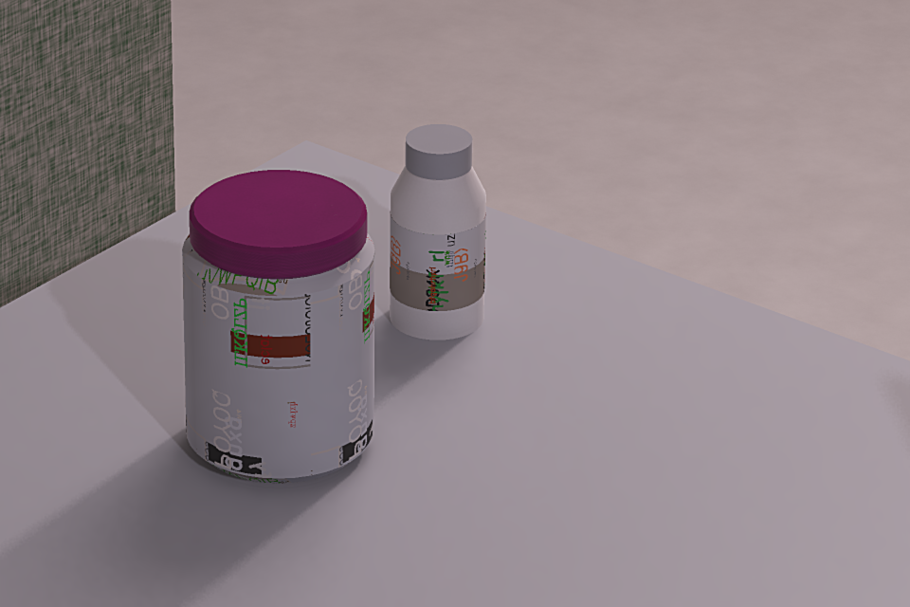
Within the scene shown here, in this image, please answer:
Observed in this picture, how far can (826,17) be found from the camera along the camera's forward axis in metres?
3.991

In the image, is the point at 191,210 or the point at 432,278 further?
the point at 432,278

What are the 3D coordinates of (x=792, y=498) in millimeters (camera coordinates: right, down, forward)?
(144, 83, 1744)

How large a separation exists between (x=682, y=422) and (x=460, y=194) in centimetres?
14.4

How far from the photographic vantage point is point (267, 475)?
5.710 feet

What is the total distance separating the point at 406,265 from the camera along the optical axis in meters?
1.847

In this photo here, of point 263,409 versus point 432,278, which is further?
point 432,278

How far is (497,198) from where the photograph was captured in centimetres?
364.7

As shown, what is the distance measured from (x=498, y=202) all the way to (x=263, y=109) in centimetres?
28.2

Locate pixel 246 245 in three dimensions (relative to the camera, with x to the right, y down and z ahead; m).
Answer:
(-0.086, -0.024, 1.695)

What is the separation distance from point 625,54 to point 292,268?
2.238 meters

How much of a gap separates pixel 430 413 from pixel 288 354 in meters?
0.111

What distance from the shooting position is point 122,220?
209.9 cm

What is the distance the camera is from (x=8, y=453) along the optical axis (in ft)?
5.799

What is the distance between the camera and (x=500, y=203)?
3639 mm

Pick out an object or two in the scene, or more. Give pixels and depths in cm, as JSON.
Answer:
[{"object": "bottle", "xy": [437, 237], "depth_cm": 183.4}]

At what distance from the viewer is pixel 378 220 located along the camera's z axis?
77.21 inches

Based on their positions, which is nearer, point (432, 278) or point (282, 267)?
point (282, 267)
